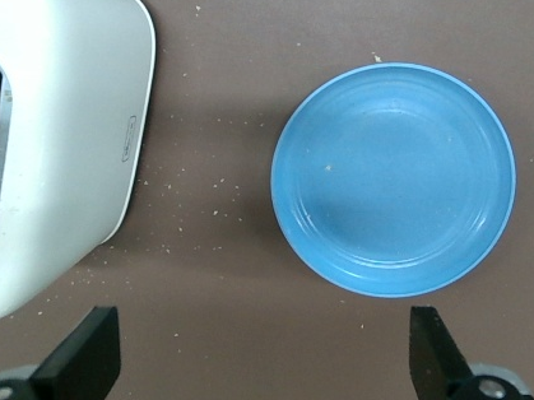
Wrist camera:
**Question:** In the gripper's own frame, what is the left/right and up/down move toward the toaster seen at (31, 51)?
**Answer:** left: 13.3 cm, up: 9.6 cm

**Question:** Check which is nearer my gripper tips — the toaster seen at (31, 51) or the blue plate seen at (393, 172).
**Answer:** the toaster

